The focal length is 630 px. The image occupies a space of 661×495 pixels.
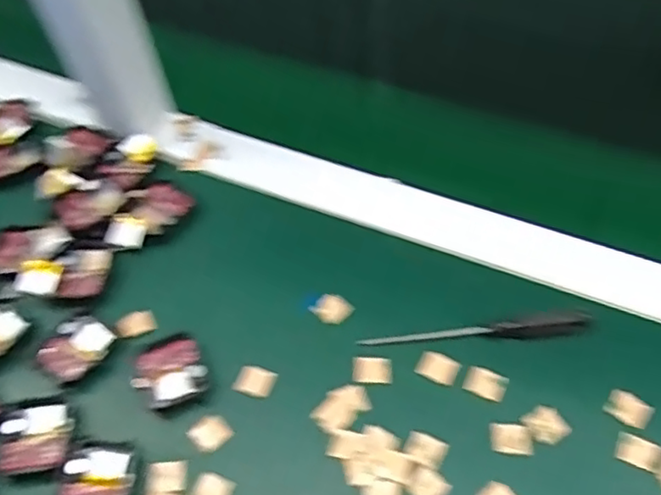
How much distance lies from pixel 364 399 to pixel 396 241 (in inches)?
4.49

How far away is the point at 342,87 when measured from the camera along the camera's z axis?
908 millimetres

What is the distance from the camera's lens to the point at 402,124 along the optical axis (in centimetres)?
94.6

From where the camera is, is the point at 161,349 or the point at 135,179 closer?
the point at 161,349

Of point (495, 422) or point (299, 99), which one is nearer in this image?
point (495, 422)

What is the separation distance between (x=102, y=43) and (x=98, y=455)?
260 mm

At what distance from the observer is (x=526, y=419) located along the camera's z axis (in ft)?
1.14

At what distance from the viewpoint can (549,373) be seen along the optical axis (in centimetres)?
36.0

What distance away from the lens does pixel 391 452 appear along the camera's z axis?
1.116 ft

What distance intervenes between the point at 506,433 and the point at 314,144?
657 mm

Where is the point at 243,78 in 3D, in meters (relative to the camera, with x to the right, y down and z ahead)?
(-0.119, -0.231, 0.857)

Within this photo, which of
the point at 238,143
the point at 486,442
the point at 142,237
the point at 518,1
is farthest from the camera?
the point at 518,1

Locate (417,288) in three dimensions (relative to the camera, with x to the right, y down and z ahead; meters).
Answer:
(0.056, 0.026, 0.401)

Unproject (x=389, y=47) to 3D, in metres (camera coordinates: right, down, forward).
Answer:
(0.085, -0.285, 0.891)

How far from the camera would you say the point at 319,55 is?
878 mm

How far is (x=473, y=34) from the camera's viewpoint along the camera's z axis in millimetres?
890

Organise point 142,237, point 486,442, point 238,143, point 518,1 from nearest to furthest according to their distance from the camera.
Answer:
point 486,442 → point 142,237 → point 238,143 → point 518,1

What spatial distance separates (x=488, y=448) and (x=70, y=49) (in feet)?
1.18

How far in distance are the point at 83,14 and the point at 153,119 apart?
90mm

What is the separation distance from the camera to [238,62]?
845 mm

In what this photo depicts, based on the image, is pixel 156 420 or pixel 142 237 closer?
pixel 156 420

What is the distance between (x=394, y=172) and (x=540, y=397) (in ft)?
2.14

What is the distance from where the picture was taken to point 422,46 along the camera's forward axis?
0.89 meters
